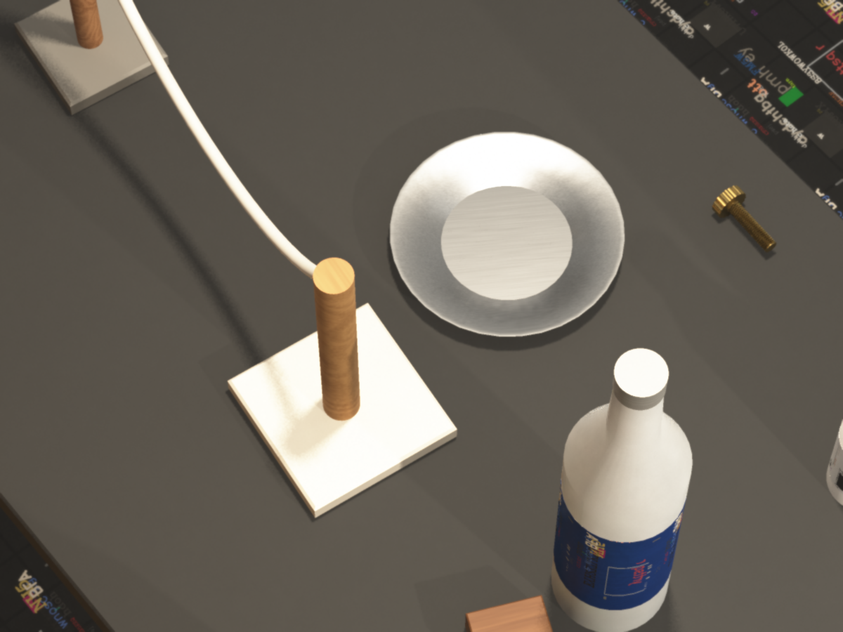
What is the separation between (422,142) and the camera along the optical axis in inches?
77.15

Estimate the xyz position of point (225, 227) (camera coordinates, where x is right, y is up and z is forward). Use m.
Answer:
(-0.136, 0.061, 1.928)

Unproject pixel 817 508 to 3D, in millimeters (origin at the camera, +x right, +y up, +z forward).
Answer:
(260, -127, 1829)

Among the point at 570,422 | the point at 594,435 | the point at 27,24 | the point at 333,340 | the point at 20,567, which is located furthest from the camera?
the point at 20,567

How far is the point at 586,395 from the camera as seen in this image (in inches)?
73.53

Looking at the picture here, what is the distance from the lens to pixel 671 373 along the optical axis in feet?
6.15

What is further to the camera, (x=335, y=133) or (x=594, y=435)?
(x=335, y=133)

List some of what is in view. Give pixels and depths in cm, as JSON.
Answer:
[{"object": "plate", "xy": [507, 234], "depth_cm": 192.1}]

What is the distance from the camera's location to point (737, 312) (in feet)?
6.22

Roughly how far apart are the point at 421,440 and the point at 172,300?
0.20 meters

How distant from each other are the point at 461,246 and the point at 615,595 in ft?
0.99

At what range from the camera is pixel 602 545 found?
5.467ft

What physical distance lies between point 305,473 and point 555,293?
217 millimetres

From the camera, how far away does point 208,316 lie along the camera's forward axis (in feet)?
6.22

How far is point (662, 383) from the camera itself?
1.54m

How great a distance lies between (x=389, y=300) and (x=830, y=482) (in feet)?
1.06

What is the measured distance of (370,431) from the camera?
1.84 metres

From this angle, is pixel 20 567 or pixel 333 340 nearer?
pixel 333 340
